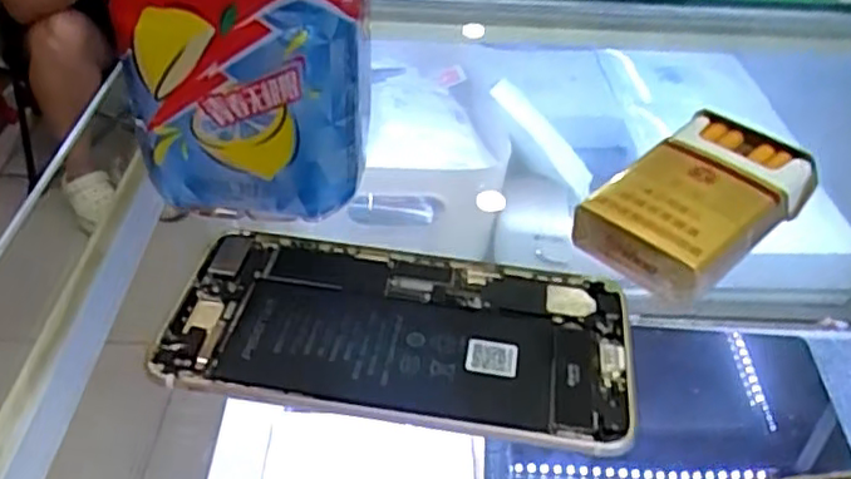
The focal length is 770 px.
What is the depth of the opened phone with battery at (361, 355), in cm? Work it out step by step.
Endpoints: (164, 324), (635, 398)
True span ≈ 16.5 cm
Apparent span = sqrt((635 - 164)^2 + (398 - 324)^2) = 477 px
Distance = focal length * true span / apparent span = 770 * 16.5 / 477 = 26.6 cm
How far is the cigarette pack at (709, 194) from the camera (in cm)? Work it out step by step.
Endpoints: (613, 270), (773, 137)
True span ≈ 8.3 cm
Apparent span = sqrt((773 - 613)^2 + (270 - 137)^2) = 208 px
Distance = focal length * true span / apparent span = 770 * 8.3 / 208 = 30.7 cm
